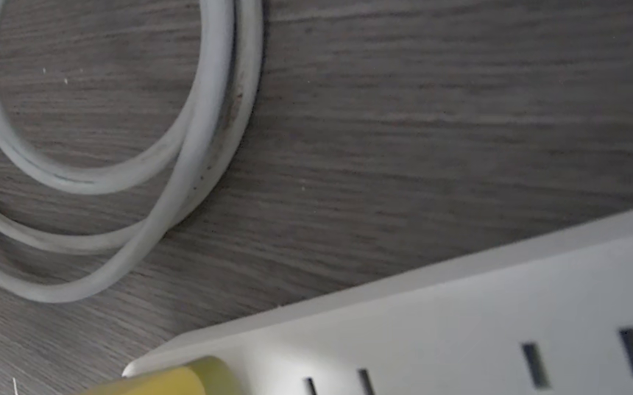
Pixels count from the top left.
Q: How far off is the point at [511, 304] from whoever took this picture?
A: The point at [511, 304] sits about 9.3 cm away.
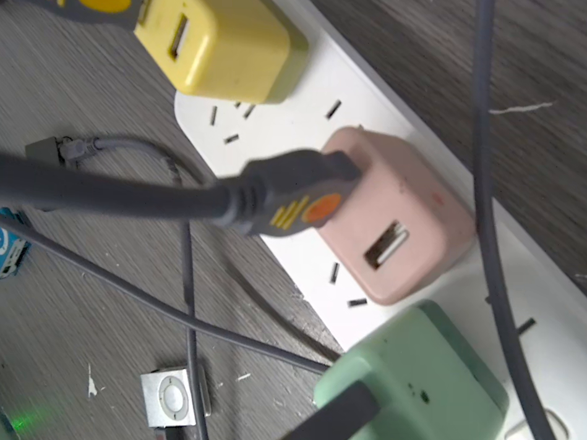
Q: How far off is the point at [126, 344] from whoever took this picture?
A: The point at [126, 344] sits about 26.8 cm away.
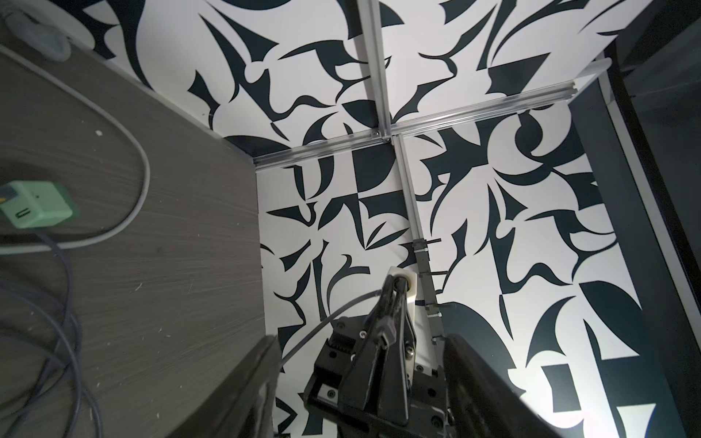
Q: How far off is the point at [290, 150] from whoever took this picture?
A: The point at [290, 150] sits about 79.2 cm away.
